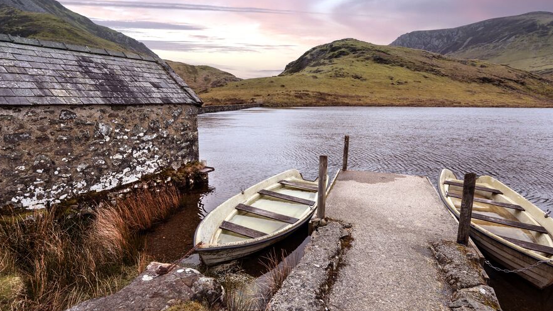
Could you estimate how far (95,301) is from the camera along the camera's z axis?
3.92m

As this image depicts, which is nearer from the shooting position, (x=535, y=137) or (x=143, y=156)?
(x=143, y=156)

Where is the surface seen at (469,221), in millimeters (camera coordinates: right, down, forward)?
(4145, 1418, 6238)

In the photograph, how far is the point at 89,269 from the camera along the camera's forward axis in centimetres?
583

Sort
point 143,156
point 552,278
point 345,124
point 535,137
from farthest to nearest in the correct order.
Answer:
1. point 345,124
2. point 535,137
3. point 143,156
4. point 552,278

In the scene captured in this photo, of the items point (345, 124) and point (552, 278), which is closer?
point (552, 278)

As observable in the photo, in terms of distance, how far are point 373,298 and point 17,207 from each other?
8233 millimetres

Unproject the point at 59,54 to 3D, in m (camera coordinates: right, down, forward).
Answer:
(-6.92, -3.20, 9.00)

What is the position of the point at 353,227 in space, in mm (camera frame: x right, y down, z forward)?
(1914, 1793, 7229)

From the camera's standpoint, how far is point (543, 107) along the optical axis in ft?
238

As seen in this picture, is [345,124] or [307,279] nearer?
[307,279]

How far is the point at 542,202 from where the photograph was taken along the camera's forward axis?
11617mm

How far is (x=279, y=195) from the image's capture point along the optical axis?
9.64 meters

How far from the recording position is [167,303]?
384 cm

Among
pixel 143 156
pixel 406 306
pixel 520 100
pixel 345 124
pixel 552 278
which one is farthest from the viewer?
pixel 520 100

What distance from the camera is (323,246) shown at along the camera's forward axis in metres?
6.11

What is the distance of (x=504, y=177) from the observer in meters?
14.9

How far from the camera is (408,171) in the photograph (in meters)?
15.8

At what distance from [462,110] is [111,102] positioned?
7096 centimetres

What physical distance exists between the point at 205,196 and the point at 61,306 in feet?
23.6

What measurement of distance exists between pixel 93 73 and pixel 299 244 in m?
8.50

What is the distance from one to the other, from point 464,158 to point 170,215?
60.5ft

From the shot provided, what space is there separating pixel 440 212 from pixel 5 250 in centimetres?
1047
